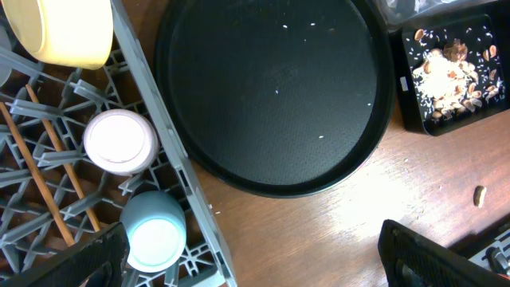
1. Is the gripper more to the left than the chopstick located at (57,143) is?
no
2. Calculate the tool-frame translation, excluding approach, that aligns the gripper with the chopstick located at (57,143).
22.8 cm left, then 5.8 cm down
